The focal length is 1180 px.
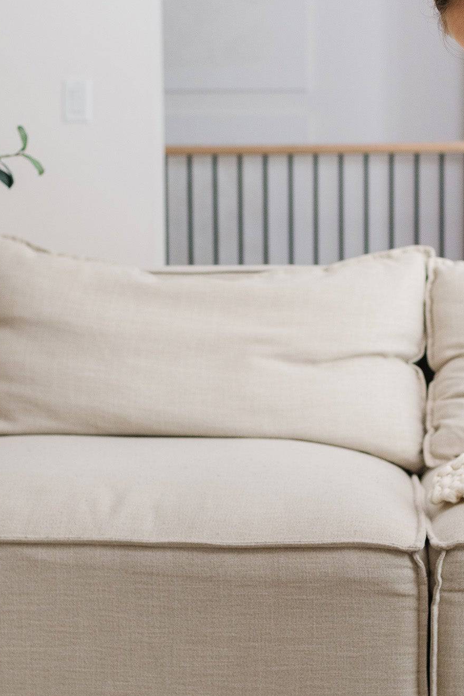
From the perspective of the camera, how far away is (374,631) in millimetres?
1436

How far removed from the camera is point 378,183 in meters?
5.21

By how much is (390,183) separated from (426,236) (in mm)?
460

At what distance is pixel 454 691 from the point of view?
143 centimetres

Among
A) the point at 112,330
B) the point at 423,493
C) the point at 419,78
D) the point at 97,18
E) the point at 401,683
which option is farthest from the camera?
the point at 419,78

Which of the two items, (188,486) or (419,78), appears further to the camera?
(419,78)

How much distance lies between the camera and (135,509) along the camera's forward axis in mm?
1518

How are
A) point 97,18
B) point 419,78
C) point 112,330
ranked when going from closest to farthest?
point 112,330
point 97,18
point 419,78

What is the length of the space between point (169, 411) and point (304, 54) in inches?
150

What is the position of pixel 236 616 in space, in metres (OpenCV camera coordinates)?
(0.01, 0.33, 1.46)

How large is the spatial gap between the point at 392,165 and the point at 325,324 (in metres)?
3.17

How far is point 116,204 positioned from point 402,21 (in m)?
2.54

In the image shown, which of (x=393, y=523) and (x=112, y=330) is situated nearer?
(x=393, y=523)

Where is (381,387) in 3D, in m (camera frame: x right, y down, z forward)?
(0.25, 0.07, 1.98)

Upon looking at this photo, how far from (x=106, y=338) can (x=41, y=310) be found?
134mm

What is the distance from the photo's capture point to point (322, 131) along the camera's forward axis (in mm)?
5501

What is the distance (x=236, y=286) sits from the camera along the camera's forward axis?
2091mm

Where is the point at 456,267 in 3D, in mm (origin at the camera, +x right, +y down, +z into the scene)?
(407, -144, 2131)

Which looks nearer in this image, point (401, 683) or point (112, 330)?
point (401, 683)

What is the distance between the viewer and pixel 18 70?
3377mm

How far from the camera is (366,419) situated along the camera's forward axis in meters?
1.93

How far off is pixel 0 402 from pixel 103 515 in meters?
0.57

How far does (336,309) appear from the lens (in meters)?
2.05
